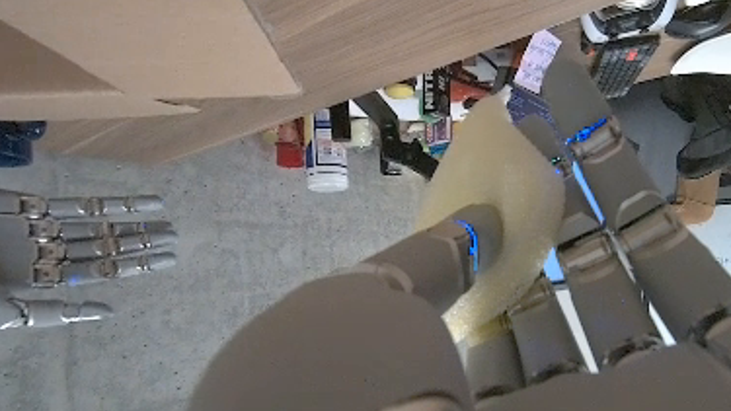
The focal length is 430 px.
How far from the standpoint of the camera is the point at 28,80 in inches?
12.79

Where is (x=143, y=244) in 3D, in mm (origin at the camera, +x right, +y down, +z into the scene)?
(-221, 42, 510)

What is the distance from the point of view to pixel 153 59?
0.262m

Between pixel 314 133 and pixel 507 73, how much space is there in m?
0.650

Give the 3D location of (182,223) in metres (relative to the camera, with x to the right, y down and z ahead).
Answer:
(-0.419, 0.049, 1.163)

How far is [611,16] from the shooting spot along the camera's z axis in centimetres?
71.1

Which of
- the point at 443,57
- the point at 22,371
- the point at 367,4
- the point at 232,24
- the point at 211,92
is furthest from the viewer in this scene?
the point at 22,371

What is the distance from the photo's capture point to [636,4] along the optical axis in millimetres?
661

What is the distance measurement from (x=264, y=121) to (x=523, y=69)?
1.456 ft

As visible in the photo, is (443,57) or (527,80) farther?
(527,80)

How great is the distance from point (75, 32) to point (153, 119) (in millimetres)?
614

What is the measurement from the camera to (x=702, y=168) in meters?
1.164

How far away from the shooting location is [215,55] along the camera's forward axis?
0.256m

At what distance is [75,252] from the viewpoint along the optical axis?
0.494 meters

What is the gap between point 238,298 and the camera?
1230mm

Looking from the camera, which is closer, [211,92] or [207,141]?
[211,92]

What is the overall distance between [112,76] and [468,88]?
33.69 inches

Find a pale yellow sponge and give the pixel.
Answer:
[501, 156]
